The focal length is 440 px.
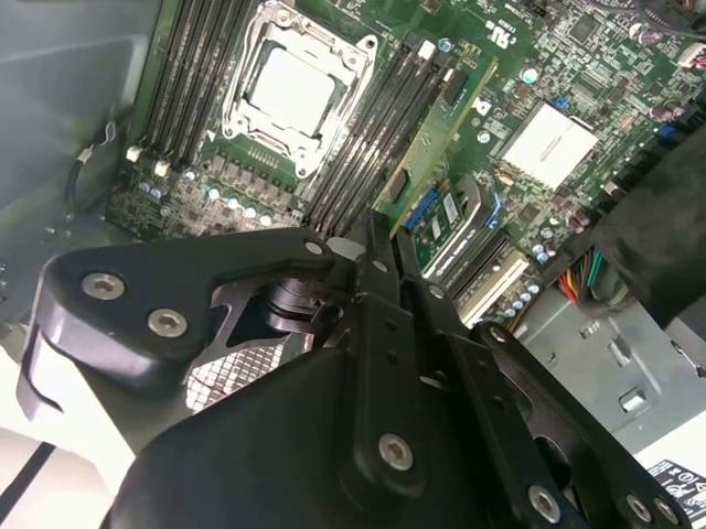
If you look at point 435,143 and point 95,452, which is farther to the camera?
point 435,143

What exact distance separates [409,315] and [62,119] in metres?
0.225

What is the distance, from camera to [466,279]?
33.9 centimetres

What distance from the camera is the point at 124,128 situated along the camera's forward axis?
29.8 centimetres

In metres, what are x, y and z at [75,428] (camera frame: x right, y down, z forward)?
(-0.048, 0.029, 0.074)

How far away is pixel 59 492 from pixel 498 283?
1.899 m

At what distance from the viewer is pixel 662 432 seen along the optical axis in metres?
0.216

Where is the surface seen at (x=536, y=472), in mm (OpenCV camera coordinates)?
(31, 36, 73)

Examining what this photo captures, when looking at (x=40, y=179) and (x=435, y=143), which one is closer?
(x=435, y=143)

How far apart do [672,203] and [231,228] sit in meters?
0.288

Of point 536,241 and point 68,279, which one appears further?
point 536,241

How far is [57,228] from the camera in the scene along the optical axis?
27.2 cm

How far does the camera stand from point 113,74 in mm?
257

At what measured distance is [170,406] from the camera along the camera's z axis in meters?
0.072

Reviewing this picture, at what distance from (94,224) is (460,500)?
1.005 feet

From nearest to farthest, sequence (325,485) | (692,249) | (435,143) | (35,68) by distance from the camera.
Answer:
(325,485) → (435,143) → (35,68) → (692,249)

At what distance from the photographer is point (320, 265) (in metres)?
0.114

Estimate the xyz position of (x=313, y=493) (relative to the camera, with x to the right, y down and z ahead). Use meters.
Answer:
(-0.005, 0.033, 0.062)

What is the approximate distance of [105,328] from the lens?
0.067 meters

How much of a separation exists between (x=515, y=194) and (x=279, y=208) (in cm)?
17.0

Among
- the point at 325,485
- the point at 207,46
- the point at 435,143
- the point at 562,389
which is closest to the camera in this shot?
the point at 325,485

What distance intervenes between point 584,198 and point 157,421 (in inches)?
12.26

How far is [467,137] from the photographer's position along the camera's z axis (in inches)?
11.29
